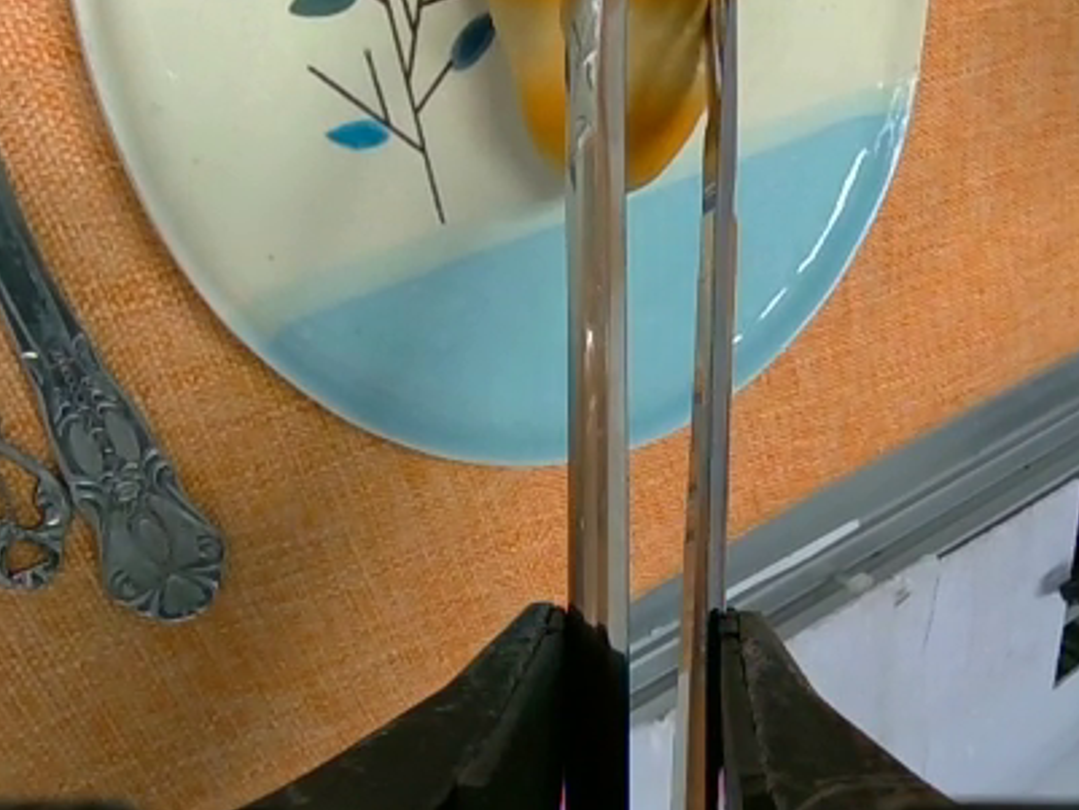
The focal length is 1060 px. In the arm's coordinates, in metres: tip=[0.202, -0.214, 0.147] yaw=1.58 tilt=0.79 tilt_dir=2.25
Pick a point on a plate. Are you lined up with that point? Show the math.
Plate: pixel (270, 87)
Spot straight below the gripper: (336, 414)
Offset right in the picture ~ -0.003 m
Offset up in the picture ~ 0.068 m
Picture right, in the arm's axes = (cos(yaw), sin(yaw)) = (cos(1.58), sin(1.58)) = (-0.009, 1.000)
Picture up, in the arm's axes = (-sin(yaw), cos(yaw)) = (-1.000, -0.009)
Move = offset right * picture right + offset up * picture up = -0.003 * (-0.009, 1.000) + 0.068 * (-1.000, -0.009) = (-0.068, -0.004) m
Goal = tip + move = (0.202, -0.214) + (-0.068, -0.004) = (0.134, -0.218) m
Distance to move = sqrt((-0.068)**2 + (-0.004)**2) = 0.068 m
Lined up (within 0.02 m)? 0.068 >= 0.02, so no
